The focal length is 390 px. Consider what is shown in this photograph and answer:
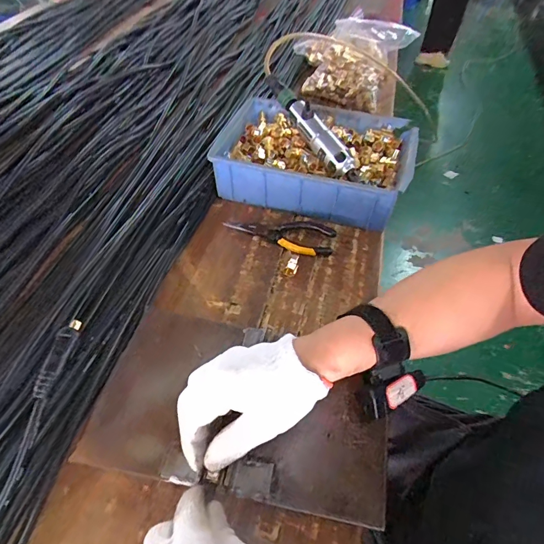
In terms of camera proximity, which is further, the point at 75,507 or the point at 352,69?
the point at 352,69

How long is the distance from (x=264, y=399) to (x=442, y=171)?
6.911 feet

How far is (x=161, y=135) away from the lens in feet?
2.430

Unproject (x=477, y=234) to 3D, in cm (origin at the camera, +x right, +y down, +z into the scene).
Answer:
(99.6, -18.1, 187.3)

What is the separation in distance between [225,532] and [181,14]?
1182mm

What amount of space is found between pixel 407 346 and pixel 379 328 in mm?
31

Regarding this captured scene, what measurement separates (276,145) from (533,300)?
1.412ft

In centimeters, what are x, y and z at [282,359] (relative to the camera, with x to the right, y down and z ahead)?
(0.9, 7.6, 33.4)

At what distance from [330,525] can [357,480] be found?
46 millimetres

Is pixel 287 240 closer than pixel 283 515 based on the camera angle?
No

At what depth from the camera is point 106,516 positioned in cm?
35.2

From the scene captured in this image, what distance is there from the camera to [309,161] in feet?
2.052

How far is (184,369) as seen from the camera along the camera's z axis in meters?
0.428

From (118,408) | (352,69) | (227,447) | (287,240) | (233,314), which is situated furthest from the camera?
(352,69)

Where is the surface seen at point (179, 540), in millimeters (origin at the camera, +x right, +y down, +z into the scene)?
(-66, 191, 274)

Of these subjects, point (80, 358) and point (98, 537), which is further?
point (80, 358)

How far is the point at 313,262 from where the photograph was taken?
55.2 centimetres

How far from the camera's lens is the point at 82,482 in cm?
37.3

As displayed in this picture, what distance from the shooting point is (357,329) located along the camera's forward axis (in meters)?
0.362

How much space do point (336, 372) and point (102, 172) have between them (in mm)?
567

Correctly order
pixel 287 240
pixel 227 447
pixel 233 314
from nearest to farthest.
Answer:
pixel 227 447
pixel 233 314
pixel 287 240

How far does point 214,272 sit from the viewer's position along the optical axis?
543 mm

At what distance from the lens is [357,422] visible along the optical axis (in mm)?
396
